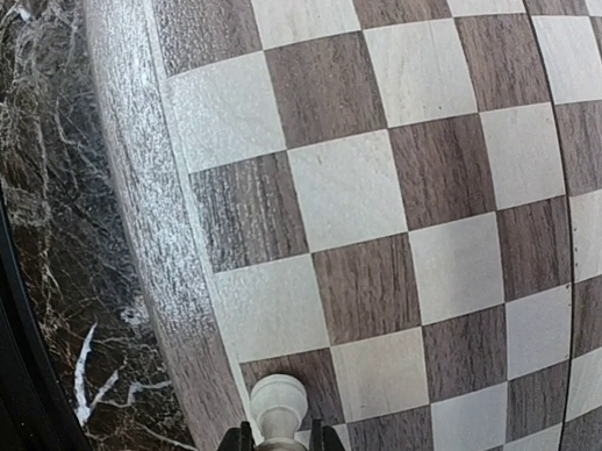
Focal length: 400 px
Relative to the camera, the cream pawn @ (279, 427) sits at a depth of 98 millimeters.
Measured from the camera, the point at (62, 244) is 141 millimeters away.
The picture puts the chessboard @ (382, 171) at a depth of 113 millimeters.
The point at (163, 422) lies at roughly 152 millimeters from the camera.
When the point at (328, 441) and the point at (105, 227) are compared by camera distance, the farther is the point at (105, 227).
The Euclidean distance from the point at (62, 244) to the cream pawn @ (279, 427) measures 111 millimeters.
